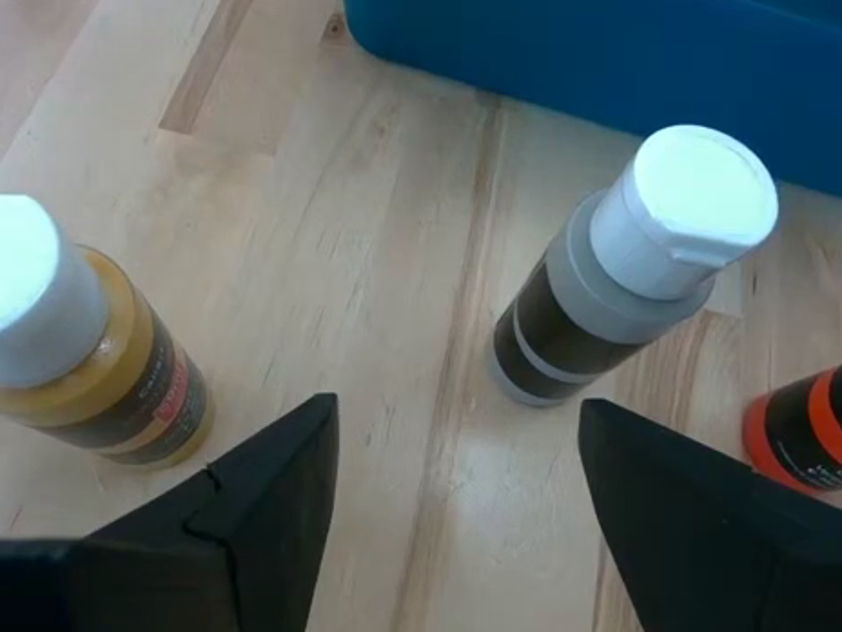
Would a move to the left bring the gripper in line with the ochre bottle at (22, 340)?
yes
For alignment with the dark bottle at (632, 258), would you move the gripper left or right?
right
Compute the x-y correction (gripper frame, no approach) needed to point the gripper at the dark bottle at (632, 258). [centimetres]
3.1 right / 2.9 up
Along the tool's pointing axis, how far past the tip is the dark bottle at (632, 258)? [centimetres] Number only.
0.9
